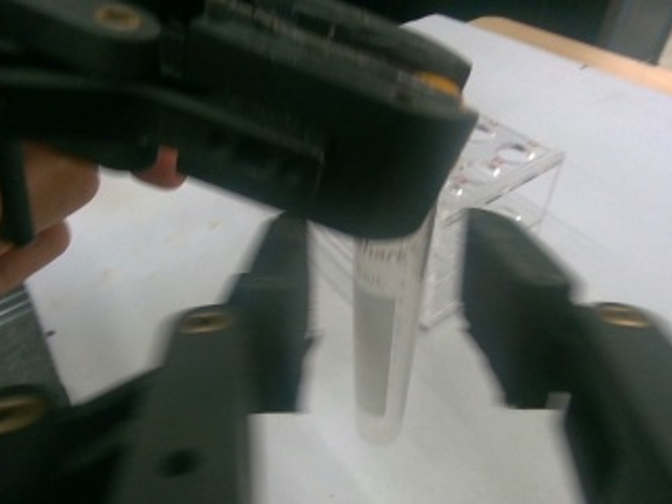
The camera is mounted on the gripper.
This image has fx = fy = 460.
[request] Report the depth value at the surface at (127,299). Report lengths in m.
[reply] Approx. 0.253 meters
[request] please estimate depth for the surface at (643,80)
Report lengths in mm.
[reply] Approx. 448 millimeters
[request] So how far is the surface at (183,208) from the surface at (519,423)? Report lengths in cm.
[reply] Approx. 23.5 centimeters
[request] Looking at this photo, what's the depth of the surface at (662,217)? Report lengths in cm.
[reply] Approx. 27.8 centimeters
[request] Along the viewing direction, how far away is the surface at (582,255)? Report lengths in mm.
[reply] Approx. 258 millimeters
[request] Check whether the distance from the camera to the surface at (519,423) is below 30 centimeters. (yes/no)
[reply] Yes
